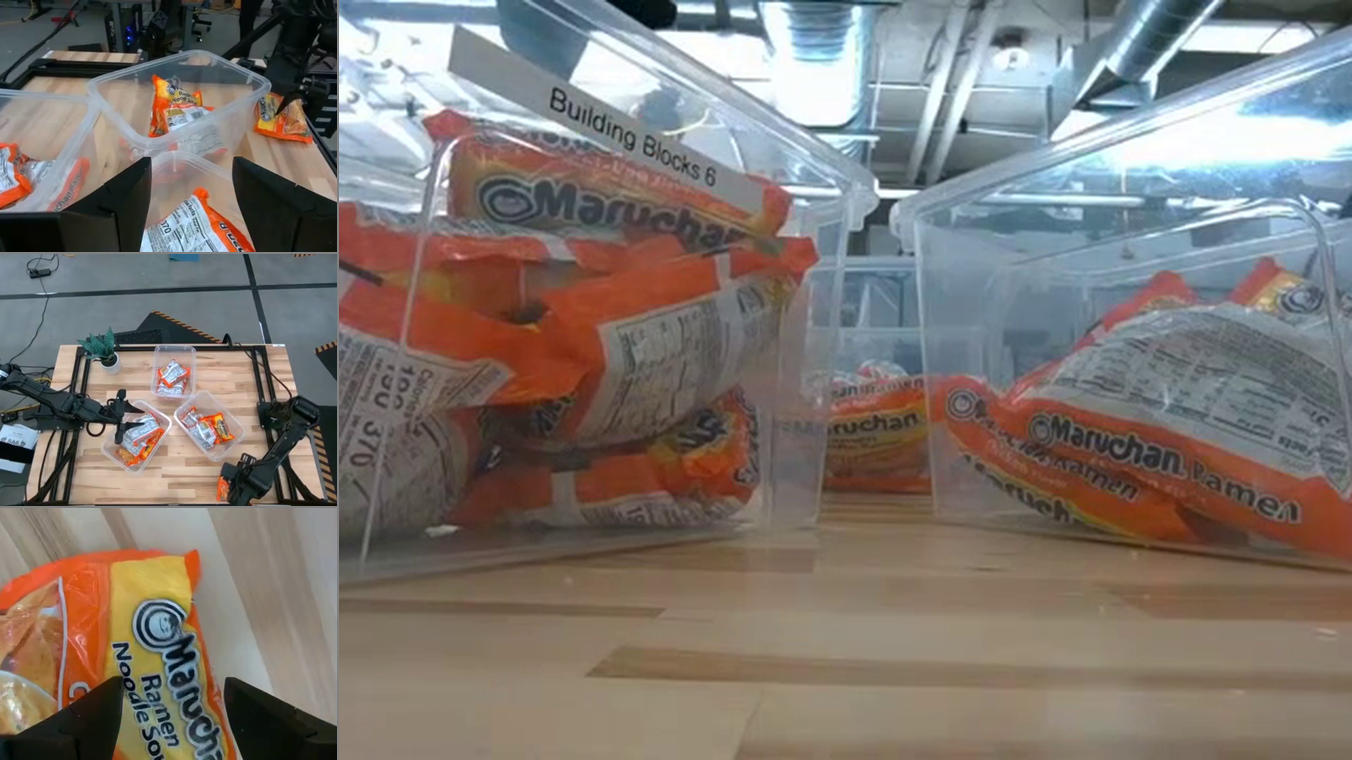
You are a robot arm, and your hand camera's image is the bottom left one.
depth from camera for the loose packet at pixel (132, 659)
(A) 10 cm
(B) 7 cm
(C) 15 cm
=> A
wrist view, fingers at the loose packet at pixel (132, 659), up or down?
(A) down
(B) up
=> B
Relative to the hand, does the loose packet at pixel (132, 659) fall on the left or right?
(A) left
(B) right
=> A
